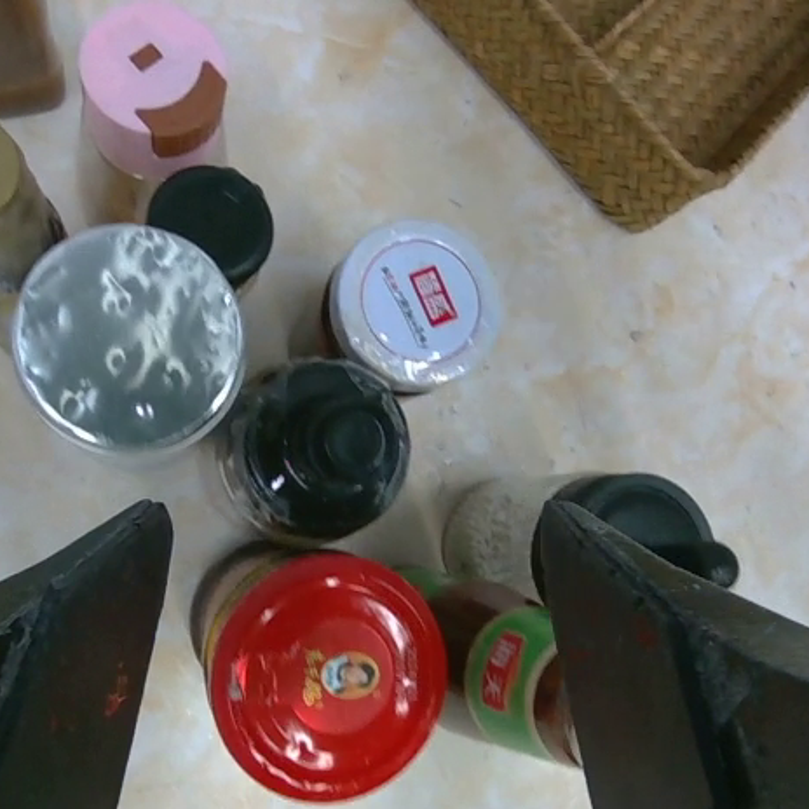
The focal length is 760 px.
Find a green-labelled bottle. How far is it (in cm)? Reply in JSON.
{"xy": [508, 672], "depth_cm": 20.5}
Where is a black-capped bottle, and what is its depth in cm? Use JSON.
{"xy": [312, 447], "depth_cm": 20.6}
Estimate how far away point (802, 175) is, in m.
0.440
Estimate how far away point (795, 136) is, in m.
0.442
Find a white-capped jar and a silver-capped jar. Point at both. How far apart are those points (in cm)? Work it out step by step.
White-capped jar: pixel (414, 302), depth ≈ 26.3 cm
Silver-capped jar: pixel (128, 342), depth ≈ 18.5 cm
Difference across the image ≈ 8.0 cm
Depth difference = 26.3 − 18.5 = 7.8 cm
Straight-line distance = √(difference across the image² + depth difference²) = √(8.0² + 7.8²) = 11.2 cm
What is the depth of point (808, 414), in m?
0.420
